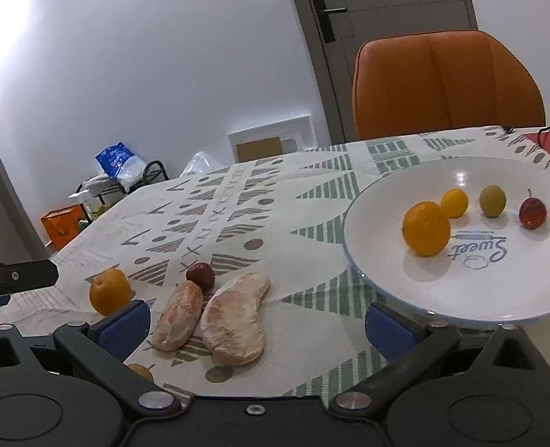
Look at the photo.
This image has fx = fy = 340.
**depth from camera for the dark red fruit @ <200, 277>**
About 27.3 centimetres

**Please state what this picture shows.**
The picture shows a gripper in front of a table with a patterned covering, on which several fruit-like objects and a large white bowl are arranged.

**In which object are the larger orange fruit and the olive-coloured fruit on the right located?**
In the white bowl.

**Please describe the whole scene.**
A table with a green, grey and white patterned covering holds several fruit-like objects, and a white bowl on the right contains more of them. The dark fingers of a gripper, with blue pads, appear in the foreground. Behind the table are a brown chair, a grey door and a pale wall, with assorted items gathered at the far left.

